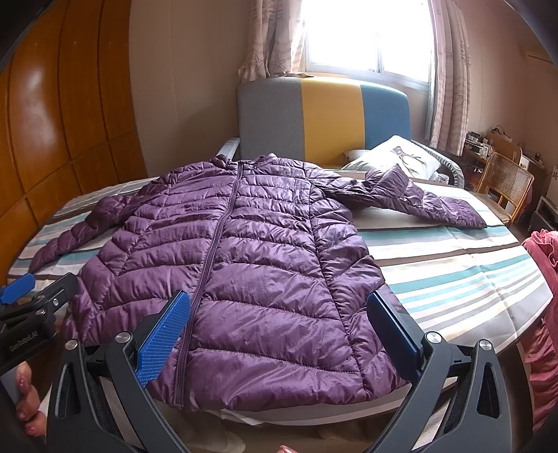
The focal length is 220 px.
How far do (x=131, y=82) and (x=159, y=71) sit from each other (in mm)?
282

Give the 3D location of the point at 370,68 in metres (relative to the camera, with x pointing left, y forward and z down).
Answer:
(-0.680, 1.152, -1.232)

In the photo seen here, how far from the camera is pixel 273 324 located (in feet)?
0.583

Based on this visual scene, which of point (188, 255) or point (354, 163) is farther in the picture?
point (354, 163)

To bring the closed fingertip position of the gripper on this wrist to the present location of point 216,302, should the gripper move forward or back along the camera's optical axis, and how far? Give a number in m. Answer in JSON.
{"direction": "forward", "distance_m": 0.067}

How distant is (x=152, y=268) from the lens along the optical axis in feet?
0.788

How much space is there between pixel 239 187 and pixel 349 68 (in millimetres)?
1439

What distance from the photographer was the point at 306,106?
1.065 metres

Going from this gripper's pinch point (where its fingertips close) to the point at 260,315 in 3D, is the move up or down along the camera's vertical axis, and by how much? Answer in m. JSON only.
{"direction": "down", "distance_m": 0.039}

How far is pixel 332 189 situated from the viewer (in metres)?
0.411

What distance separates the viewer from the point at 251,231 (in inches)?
11.74

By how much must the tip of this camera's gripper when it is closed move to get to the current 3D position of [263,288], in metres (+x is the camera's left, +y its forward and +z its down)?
(0.017, 0.085, 0.020)

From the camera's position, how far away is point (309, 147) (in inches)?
45.83

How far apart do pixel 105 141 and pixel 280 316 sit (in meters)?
1.590

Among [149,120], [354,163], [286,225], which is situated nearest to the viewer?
[286,225]

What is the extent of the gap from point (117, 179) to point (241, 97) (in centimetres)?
102.6

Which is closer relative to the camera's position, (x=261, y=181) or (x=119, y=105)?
(x=261, y=181)

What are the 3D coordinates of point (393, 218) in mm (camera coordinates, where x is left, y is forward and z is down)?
(-226, 385, -29)

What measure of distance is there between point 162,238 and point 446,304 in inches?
16.41

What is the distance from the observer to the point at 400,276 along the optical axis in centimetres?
26.4

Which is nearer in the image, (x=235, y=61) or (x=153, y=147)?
(x=235, y=61)

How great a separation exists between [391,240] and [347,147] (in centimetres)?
100.7

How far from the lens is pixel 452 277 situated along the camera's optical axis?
0.247 metres

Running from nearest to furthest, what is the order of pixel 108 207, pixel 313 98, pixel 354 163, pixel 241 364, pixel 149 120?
pixel 241 364, pixel 108 207, pixel 354 163, pixel 313 98, pixel 149 120

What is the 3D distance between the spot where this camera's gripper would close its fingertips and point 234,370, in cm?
7.9

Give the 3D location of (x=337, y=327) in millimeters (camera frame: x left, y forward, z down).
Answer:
(-54, 180, 87)

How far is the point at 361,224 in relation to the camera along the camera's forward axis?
14.50 inches
